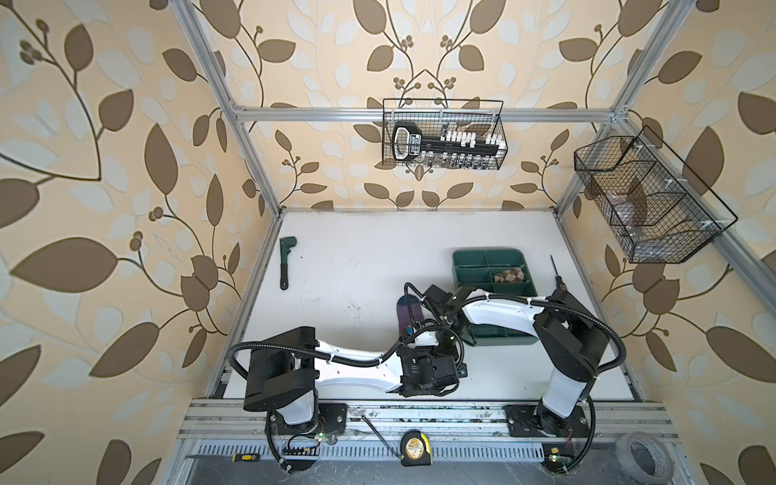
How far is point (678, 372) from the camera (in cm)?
73.8
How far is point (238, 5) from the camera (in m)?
0.744
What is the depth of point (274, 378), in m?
0.449
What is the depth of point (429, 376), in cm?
60.1
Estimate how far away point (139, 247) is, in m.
0.625
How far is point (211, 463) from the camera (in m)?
0.702
